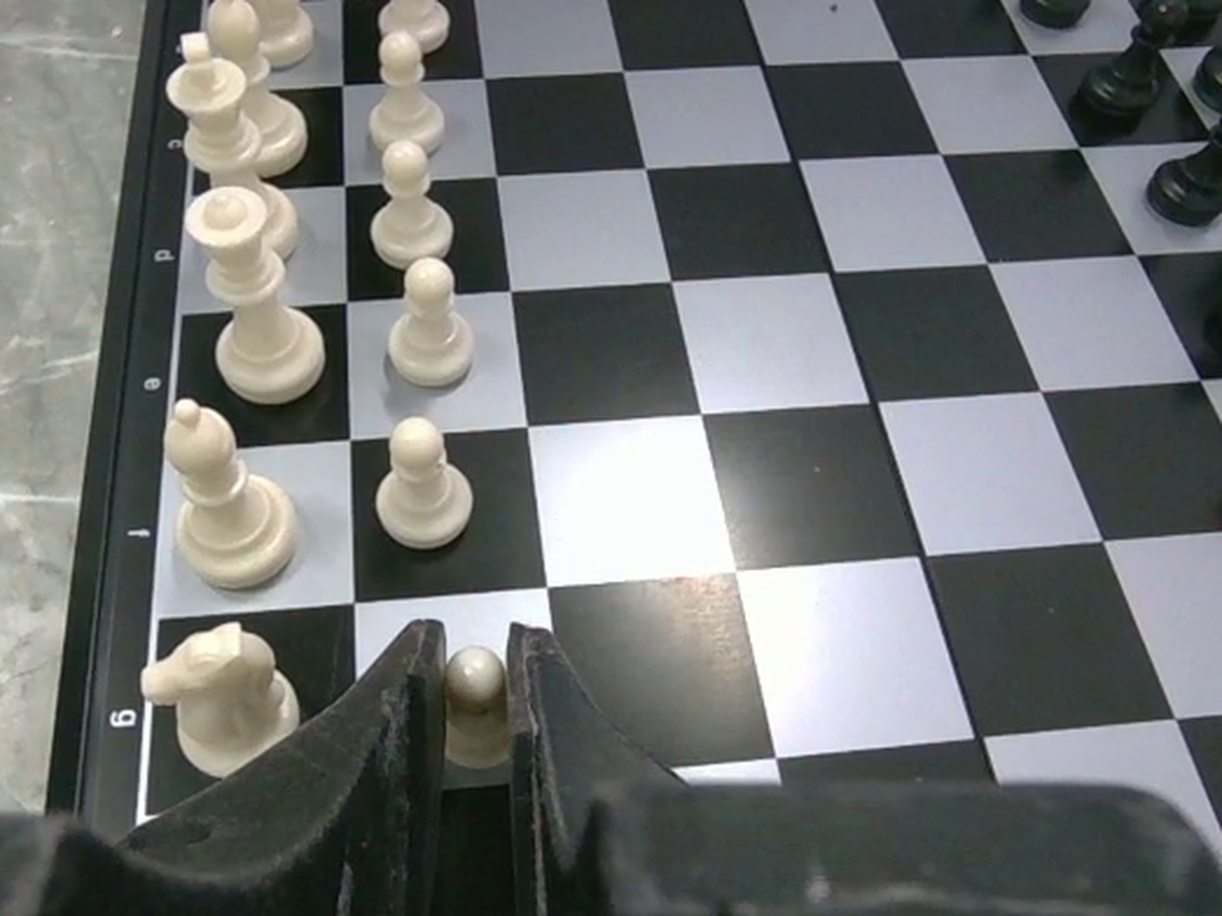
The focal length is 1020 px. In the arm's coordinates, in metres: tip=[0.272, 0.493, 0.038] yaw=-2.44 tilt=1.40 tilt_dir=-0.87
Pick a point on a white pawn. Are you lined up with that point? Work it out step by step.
White pawn: at (433, 337)
Spot straight below the gripper: (477, 681)
Gap right in the picture: about -0.009 m
Gap up in the picture: about 0.060 m
Picture right, in the arm's axes = (cos(yaw), sin(yaw)) = (cos(-2.44), sin(-2.44)) = (-0.764, -0.645)
Picture up, in the arm's axes = (-sin(yaw), cos(yaw)) = (0.645, -0.764)
Move = gap right * picture right + gap up * picture up = -0.009 * (-0.764, -0.645) + 0.060 * (0.645, -0.764) = (0.046, -0.040) m
Target = tip + move = (0.272, 0.493) + (0.046, -0.040) = (0.318, 0.453) m
Length of the move = sqrt(0.046^2 + (-0.040)^2) = 0.061 m
Lined up (within 0.02 m)? 0.061 >= 0.02, so no
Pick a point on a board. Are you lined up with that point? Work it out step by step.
Board: at (900, 536)
Spot straight below the gripper: (477, 681)
Gap right in the picture: about 0.072 m
Gap up in the picture: about 0.027 m
Picture right, in the arm's axes = (cos(yaw), sin(yaw)) = (cos(-2.44), sin(-2.44)) = (-0.764, -0.645)
Picture up, in the arm's axes = (-sin(yaw), cos(yaw)) = (0.645, -0.764)
Move = gap right * picture right + gap up * picture up = 0.072 * (-0.764, -0.645) + 0.027 * (0.645, -0.764) = (-0.038, -0.067) m
Target = tip + move = (0.272, 0.493) + (-0.038, -0.067) = (0.234, 0.426) m
Length of the move = sqrt((-0.038)^2 + (-0.067)^2) = 0.077 m
Lined up (within 0.02 m)? 0.077 >= 0.02, so no
